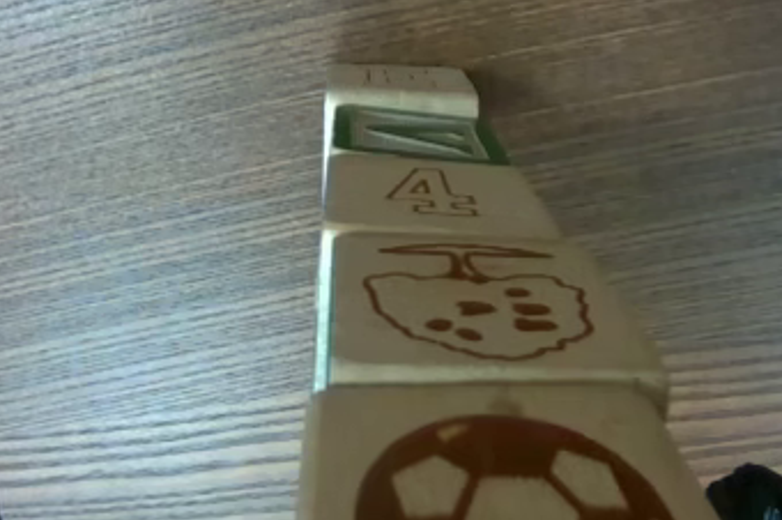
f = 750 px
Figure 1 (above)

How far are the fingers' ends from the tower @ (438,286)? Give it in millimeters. 35 millimeters
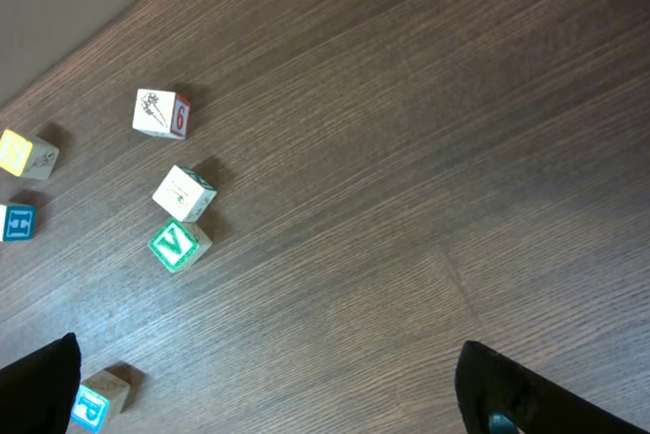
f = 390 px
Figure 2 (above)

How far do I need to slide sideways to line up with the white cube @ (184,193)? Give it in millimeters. left: 61 millimeters
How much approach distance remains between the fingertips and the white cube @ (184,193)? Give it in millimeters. 188 millimeters
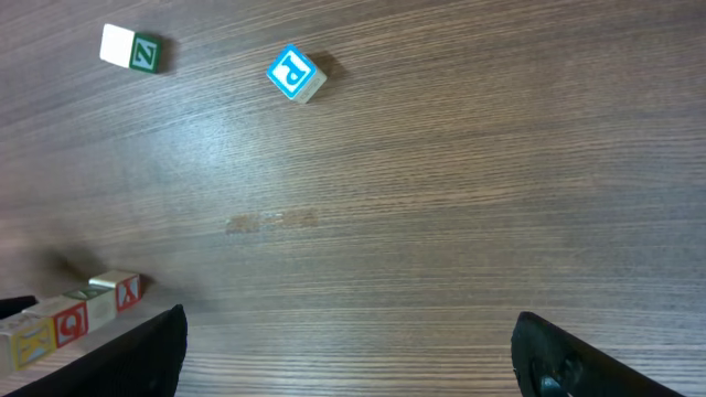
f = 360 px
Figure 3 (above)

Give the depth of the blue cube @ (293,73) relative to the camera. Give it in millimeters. 265 millimeters
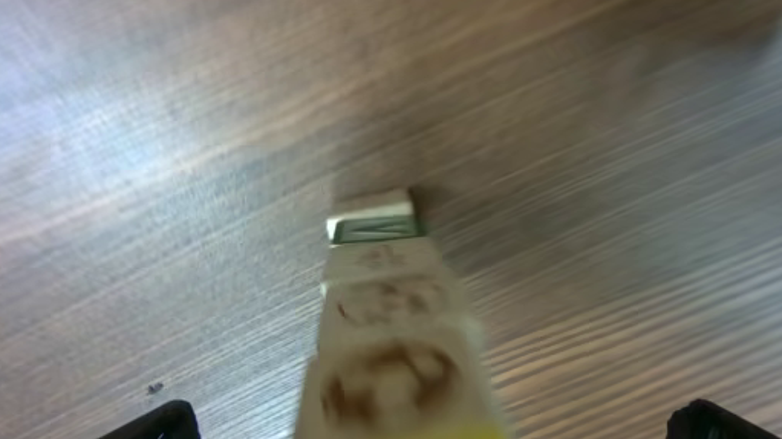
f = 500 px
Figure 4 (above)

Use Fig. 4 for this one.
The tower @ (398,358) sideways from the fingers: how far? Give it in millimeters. left: 6 millimeters
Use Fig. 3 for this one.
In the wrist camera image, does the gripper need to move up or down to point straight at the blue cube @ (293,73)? up
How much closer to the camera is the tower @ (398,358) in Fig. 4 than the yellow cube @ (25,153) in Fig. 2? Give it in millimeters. 223 millimeters
